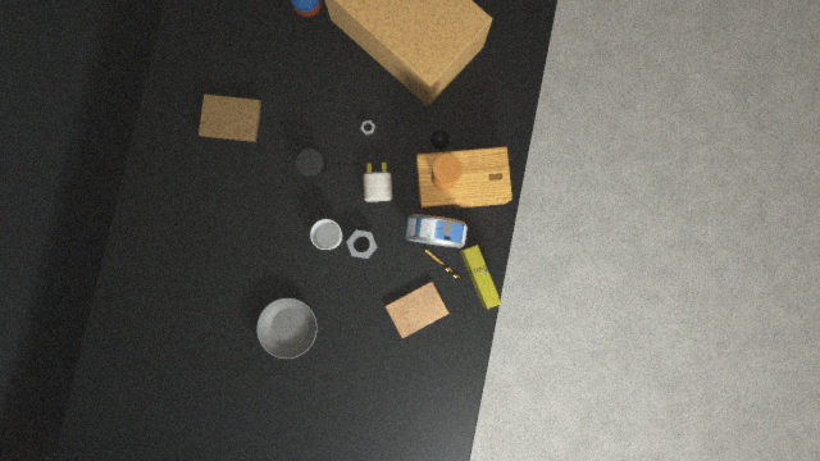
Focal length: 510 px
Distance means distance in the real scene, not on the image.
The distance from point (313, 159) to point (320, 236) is 113 millimeters.
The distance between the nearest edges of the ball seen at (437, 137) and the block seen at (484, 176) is 14 millimeters.
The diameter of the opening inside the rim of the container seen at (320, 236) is 42 millimeters.
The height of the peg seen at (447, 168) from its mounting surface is 62 millimeters.
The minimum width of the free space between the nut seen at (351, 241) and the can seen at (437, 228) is 46 millimeters.
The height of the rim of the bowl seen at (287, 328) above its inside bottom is 17 millimeters.
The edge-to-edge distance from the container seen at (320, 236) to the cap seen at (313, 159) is 66 millimeters.
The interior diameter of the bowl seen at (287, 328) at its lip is 84 millimeters.
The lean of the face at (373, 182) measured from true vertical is 87 deg.
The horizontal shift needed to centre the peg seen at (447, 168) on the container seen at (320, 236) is 186 millimeters.
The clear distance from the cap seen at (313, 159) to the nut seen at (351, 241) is 98 millimeters.
